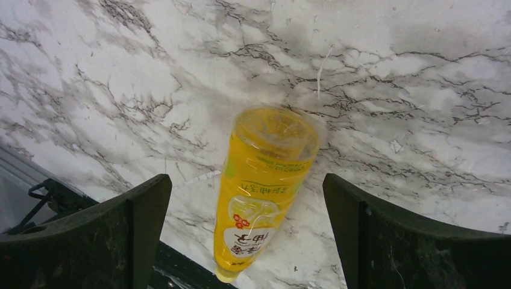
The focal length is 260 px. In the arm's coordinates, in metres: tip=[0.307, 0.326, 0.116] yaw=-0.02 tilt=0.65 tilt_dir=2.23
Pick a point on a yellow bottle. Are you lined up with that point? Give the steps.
Yellow bottle: at (273, 146)
Spot straight below the gripper: (266, 157)
Error right in the picture ≈ 0.002 m
Error up in the picture ≈ 0.007 m
Picture right, in the arm's axes = (cos(yaw), sin(yaw)) = (cos(-0.02), sin(-0.02)) = (1.000, -0.020)
Picture up, in the arm's axes = (-sin(yaw), cos(yaw)) = (0.020, 1.000)
Move = error right * picture right + error up * picture up = 0.002 * (1.000, -0.020) + 0.007 * (0.020, 1.000) = (0.002, 0.007) m
New position = tip + move = (0.307, 0.326) + (0.002, 0.007) = (0.309, 0.333) m
Length of the move = sqrt(0.002^2 + 0.007^2) = 0.007 m
Lined up (within 0.02 m)? 0.007 < 0.02, so yes
